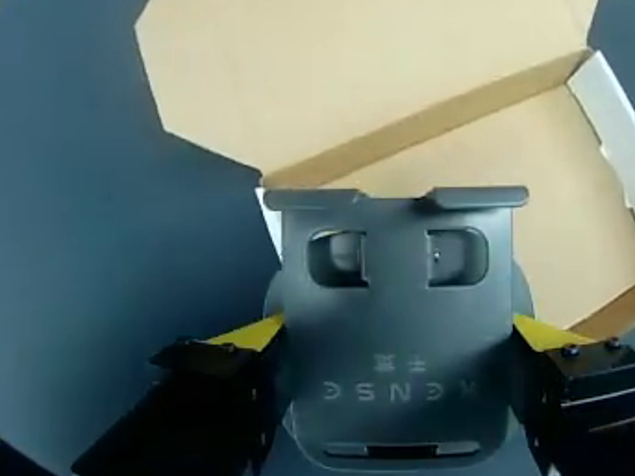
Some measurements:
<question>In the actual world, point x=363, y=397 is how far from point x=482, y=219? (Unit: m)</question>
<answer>0.058 metres</answer>
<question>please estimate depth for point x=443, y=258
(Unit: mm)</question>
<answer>98 millimetres</answer>
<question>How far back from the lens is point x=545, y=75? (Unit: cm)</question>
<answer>18.2 centimetres</answer>
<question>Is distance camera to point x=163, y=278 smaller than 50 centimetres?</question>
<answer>Yes</answer>
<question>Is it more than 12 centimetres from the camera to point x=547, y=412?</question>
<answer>No</answer>
